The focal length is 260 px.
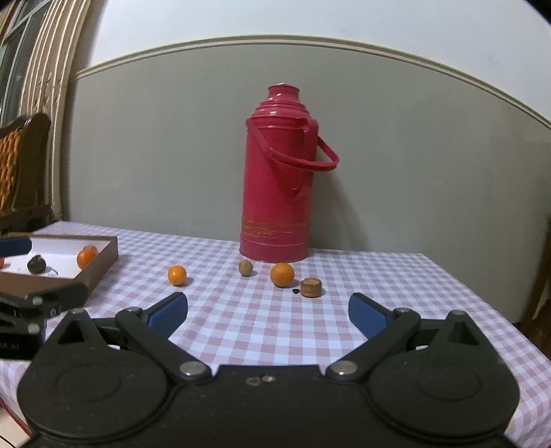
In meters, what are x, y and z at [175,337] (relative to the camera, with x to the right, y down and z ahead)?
(-0.108, 0.116, 0.258)

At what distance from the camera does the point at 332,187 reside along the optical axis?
622 millimetres

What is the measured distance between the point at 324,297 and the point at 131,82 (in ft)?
2.610

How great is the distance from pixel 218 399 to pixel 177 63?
0.791 m

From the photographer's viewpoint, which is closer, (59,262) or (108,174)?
(59,262)

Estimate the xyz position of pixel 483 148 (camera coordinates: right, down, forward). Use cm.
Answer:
(63.4, -25.5, 54.0)

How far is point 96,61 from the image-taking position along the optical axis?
610 millimetres

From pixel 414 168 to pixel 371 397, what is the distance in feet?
2.229

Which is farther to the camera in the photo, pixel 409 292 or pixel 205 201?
pixel 205 201

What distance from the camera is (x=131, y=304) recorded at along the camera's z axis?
0.308 meters

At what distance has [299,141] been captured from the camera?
18.45 inches

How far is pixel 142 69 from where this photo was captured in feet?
1.941

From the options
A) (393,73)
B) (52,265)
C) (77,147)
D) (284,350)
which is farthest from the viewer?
(77,147)

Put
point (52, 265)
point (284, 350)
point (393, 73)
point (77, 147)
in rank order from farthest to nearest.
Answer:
point (77, 147), point (393, 73), point (52, 265), point (284, 350)

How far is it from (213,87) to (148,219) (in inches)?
16.41

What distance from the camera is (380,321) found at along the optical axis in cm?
10.0

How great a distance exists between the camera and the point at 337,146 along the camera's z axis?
1.960 ft

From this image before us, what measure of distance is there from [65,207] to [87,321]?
960 mm

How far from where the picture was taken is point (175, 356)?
61 millimetres

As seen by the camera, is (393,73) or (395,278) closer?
(395,278)

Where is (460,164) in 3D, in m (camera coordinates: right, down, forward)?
(0.536, -0.198, 0.563)

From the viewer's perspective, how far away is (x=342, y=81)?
0.557 metres

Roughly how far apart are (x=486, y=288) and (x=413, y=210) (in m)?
0.431
